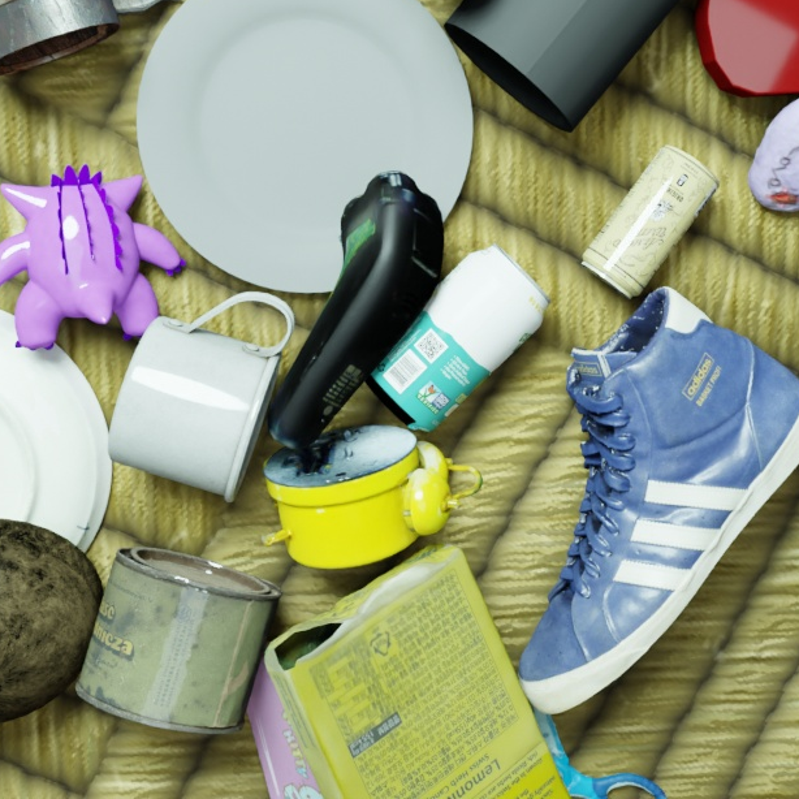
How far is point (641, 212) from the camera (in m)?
0.635
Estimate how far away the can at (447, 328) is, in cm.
64.5
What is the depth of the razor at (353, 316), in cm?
61.8
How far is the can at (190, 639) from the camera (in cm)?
62.8
